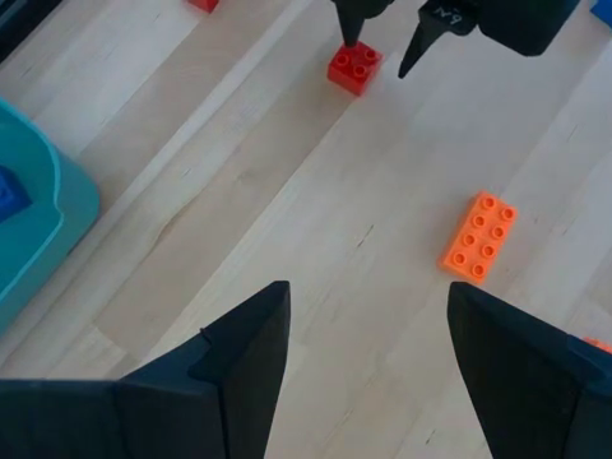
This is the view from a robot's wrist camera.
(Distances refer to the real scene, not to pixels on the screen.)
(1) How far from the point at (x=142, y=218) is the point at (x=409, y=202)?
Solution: The point at (x=142, y=218) lies at a distance from the point at (x=409, y=202) of about 20.7 cm.
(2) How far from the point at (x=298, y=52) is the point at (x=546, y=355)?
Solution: The point at (x=298, y=52) lies at a distance from the point at (x=546, y=355) of about 32.6 cm.
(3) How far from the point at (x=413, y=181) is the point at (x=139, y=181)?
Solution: The point at (x=413, y=181) lies at a distance from the point at (x=139, y=181) of about 21.4 cm.
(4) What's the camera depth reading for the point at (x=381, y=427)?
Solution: The point at (x=381, y=427) sits 29.7 cm from the camera.
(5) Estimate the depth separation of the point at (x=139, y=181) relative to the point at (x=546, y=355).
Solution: Measured from the camera, the point at (x=139, y=181) sits behind the point at (x=546, y=355) by 26.0 cm.
